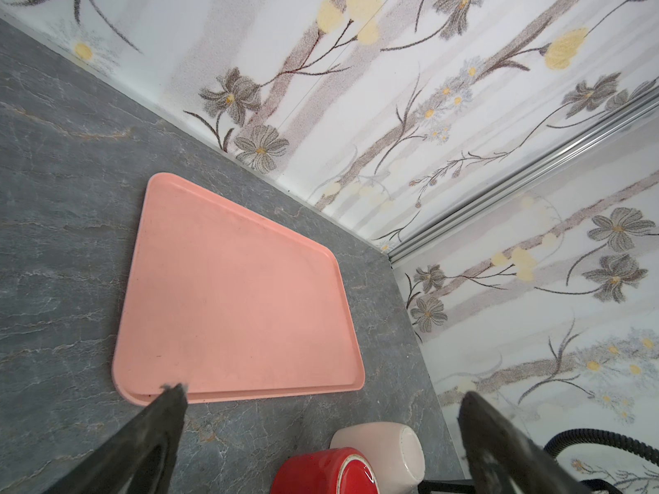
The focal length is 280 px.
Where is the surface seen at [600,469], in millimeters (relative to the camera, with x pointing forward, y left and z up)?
(562, -533, -410)

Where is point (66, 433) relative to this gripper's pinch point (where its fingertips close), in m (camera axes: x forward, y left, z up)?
(0.104, 0.190, -0.078)

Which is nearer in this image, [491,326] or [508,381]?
[508,381]

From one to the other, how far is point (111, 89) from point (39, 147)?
0.152 metres

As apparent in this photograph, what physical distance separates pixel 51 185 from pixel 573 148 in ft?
3.391

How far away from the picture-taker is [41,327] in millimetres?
213

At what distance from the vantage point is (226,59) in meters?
0.431

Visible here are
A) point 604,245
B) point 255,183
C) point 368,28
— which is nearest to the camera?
point 368,28

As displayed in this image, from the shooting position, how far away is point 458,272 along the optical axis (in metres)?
0.842

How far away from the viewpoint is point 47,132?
0.283 meters

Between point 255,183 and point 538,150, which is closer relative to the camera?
point 255,183

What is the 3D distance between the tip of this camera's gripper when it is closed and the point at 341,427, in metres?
0.372

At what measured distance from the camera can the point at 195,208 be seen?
0.384m

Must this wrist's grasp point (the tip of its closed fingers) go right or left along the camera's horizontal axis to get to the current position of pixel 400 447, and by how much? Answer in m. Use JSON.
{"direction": "right", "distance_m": 0.087}

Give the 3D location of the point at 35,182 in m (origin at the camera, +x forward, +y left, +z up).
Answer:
(0.255, 0.281, 0.058)

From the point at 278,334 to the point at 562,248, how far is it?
0.724 m

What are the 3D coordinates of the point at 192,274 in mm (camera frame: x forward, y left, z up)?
(332, 168, -32)

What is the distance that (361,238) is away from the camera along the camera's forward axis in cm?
88.7

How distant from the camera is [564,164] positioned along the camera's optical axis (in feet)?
2.446

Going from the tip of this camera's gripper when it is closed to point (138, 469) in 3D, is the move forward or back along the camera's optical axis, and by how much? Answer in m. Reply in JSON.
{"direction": "back", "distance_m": 0.020}

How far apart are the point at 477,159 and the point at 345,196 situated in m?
0.359

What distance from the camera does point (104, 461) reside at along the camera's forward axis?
6.1 cm

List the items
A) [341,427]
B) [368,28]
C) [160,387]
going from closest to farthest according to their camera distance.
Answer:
1. [160,387]
2. [341,427]
3. [368,28]

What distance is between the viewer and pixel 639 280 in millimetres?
601

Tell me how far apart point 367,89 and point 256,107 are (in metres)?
0.211

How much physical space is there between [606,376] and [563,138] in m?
0.539

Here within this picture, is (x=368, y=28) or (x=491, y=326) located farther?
(x=491, y=326)
